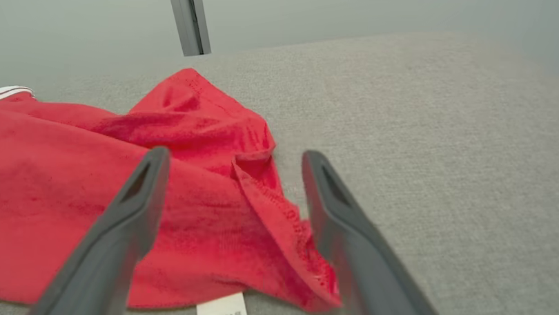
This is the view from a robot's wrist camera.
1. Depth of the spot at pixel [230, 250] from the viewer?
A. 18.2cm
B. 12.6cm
A. 18.2cm
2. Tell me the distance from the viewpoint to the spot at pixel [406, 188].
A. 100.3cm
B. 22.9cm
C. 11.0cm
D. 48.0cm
B. 22.9cm
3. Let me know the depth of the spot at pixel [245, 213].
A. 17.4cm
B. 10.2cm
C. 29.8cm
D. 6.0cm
A. 17.4cm
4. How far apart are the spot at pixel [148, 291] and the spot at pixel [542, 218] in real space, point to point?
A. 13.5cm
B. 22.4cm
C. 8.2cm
B. 22.4cm
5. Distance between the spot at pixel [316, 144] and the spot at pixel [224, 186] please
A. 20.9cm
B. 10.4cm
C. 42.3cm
B. 10.4cm
